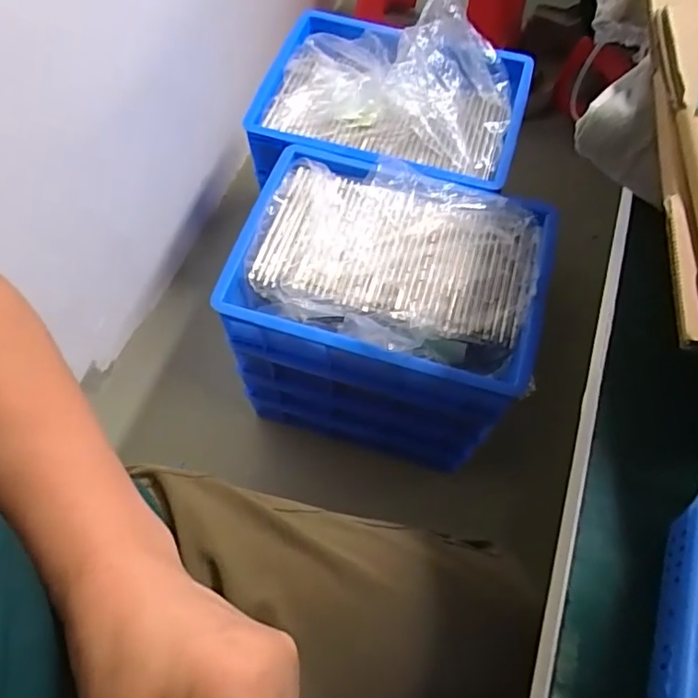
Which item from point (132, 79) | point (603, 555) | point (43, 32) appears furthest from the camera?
point (132, 79)

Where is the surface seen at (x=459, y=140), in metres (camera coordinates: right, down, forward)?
(0.158, -0.299, 0.809)

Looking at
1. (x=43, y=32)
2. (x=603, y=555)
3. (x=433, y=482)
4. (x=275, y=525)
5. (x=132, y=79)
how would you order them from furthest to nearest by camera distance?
1. (x=433, y=482)
2. (x=132, y=79)
3. (x=43, y=32)
4. (x=275, y=525)
5. (x=603, y=555)

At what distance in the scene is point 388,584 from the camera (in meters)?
0.395

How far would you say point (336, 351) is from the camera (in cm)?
72.8

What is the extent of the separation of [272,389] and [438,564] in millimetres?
541

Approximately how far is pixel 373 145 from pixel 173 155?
0.391 meters

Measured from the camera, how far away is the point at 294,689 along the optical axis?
20.4 cm

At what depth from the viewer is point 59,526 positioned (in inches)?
9.17

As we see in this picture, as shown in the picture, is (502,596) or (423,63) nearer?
(502,596)

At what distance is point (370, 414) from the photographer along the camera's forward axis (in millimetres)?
893

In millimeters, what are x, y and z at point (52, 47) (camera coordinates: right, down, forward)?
(-392, -400, 747)

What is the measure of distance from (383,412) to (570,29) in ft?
3.608

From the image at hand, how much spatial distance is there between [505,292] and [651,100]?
1.225 ft

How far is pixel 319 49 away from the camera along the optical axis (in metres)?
0.901

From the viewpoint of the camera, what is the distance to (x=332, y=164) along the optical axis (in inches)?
31.90

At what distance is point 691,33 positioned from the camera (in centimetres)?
33.6

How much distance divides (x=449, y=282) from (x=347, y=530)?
16.25 inches

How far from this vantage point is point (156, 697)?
188 mm

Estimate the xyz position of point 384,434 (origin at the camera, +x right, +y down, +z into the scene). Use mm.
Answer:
(60, 145, 958)

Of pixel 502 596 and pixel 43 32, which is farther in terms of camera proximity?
pixel 43 32

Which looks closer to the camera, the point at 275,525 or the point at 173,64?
the point at 275,525

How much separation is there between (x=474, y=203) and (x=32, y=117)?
681mm
